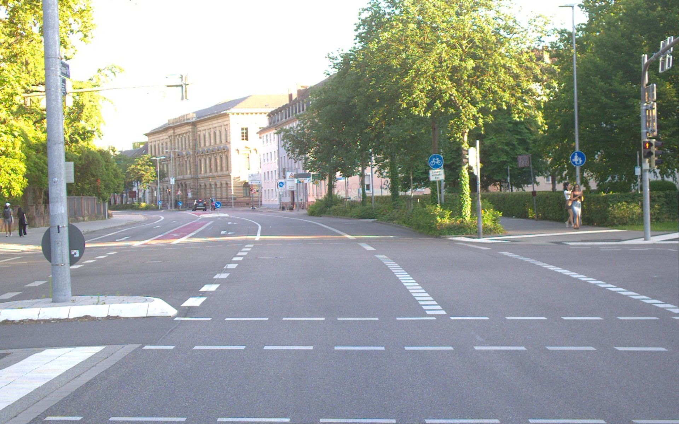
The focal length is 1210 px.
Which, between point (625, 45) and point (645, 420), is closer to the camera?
point (645, 420)

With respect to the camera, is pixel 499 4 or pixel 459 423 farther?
pixel 499 4

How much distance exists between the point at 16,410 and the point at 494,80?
33.9m

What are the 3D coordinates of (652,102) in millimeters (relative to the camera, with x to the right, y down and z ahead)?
(11657, -3847, 44779)

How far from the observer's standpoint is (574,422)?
8.31 metres

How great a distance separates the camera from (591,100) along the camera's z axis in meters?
51.9

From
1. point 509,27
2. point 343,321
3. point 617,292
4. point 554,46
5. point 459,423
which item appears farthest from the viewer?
point 554,46

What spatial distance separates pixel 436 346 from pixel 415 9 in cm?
3137

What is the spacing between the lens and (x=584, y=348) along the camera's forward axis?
12279 millimetres

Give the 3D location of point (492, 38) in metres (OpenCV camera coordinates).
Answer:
(5.67, -6.16, 44.44)

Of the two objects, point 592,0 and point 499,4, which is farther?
point 592,0

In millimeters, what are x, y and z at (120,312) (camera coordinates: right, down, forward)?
(-2776, 1335, 15483)

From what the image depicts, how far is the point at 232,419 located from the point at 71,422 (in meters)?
1.08

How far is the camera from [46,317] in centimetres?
1543

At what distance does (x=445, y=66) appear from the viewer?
42.9 m

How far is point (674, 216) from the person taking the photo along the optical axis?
4457 cm

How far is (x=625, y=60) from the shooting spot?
47.5 meters

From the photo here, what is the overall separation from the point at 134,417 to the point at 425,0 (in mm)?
36645

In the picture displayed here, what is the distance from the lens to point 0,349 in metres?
12.8

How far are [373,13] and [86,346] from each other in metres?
39.1

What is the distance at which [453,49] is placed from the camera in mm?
39915

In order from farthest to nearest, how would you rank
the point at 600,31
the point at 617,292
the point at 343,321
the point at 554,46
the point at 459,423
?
the point at 600,31, the point at 554,46, the point at 617,292, the point at 343,321, the point at 459,423

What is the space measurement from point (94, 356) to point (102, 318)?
377 cm
